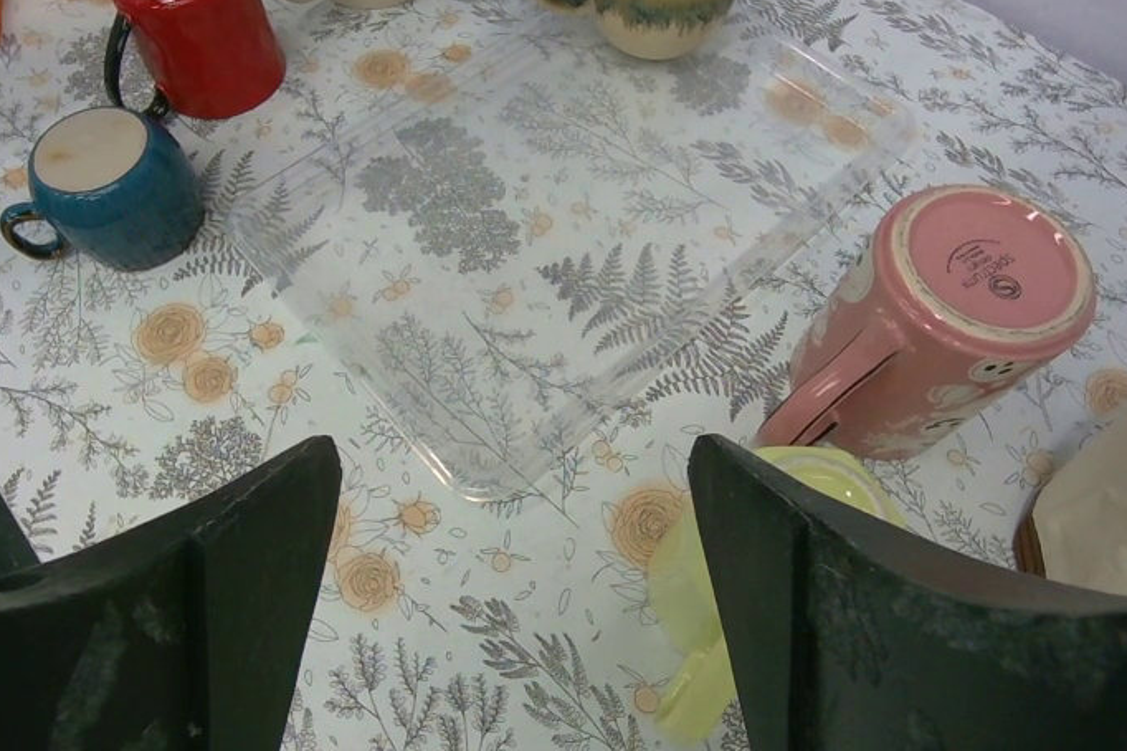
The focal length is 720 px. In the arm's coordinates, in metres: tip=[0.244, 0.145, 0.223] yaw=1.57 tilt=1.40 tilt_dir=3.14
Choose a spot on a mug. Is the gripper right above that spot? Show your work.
Mug: at (960, 305)
Going straight down, the gripper lands at: (520, 629)
Gap right in the picture: about 0.173 m
Gap up in the picture: about 0.099 m
Picture right, in the arm's axes = (cos(yaw), sin(yaw)) = (cos(1.57), sin(1.57)) = (0.001, 1.000)
Picture up, in the arm's axes = (-sin(yaw), cos(yaw)) = (-1.000, 0.001)
Move = gap right * picture right + gap up * picture up = 0.173 * (0.001, 1.000) + 0.099 * (-1.000, 0.001) = (-0.099, 0.173) m
Target = tip + move = (0.244, 0.145) + (-0.099, 0.173) = (0.145, 0.318) m
Distance to move = sqrt((-0.099)^2 + 0.173^2) = 0.199 m
Lined up (within 0.02 m)? 0.199 >= 0.02, so no
